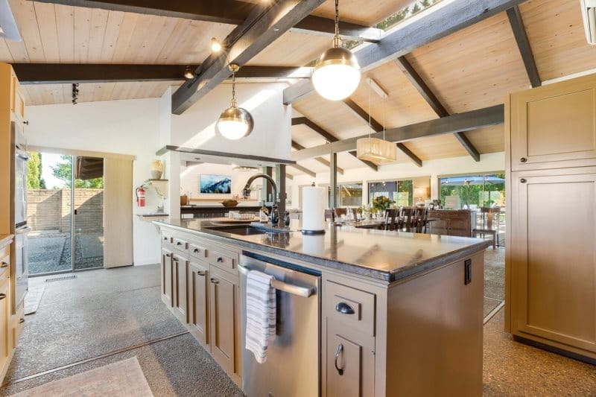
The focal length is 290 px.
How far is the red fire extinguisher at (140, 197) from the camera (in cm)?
519.9
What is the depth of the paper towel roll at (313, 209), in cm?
186.2
